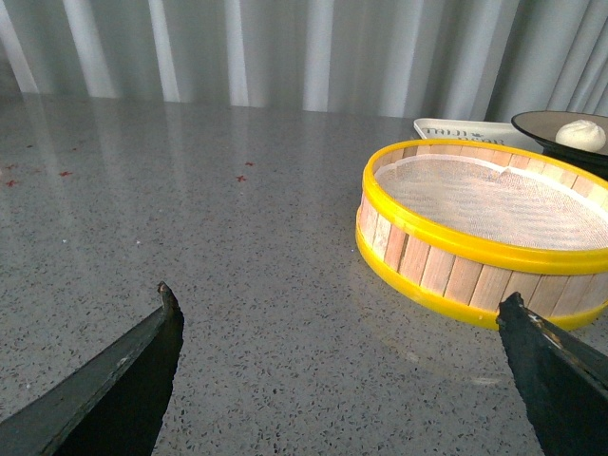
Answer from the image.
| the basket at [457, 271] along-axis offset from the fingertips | 129 mm |
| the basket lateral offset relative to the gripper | right by 94 mm |
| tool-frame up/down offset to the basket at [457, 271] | down by 79 mm |
